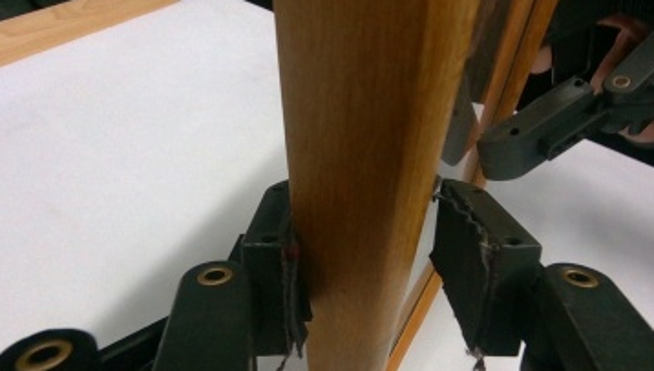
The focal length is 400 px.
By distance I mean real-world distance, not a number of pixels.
From the spot at (183,194) to the spot at (519,253) it is 7.4 in.
The z-distance from the camera to the spot at (11,112) is 9.4 in.
The z-distance from the camera to the spot at (106,174) is 8.6 in.
The distance between the lens and the spot at (519,253) is 2.7 in.
Seen from the camera, the spot at (183,194) lies at a depth of 8.6 in.
Along the camera's viewing axis, the spot at (499,150) is 5.2 in out.
The depth of the spot at (190,139) is 9.9 in.
